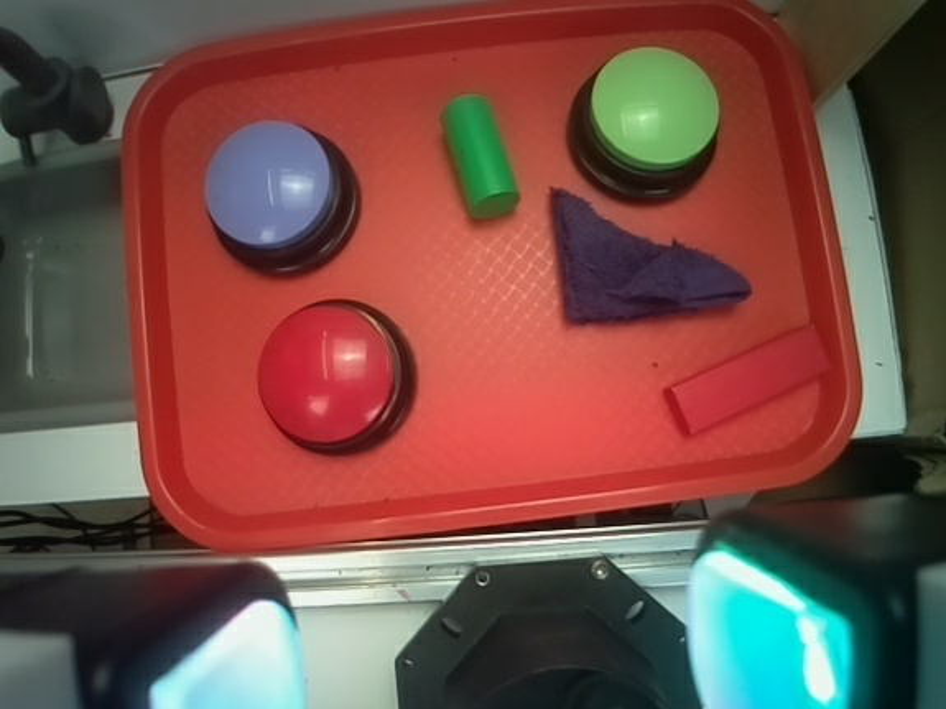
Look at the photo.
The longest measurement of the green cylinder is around 0.071 m.
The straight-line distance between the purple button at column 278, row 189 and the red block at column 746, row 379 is 0.280 m.
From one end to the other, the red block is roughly 0.092 m.
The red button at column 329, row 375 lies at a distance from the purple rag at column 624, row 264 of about 0.174 m.
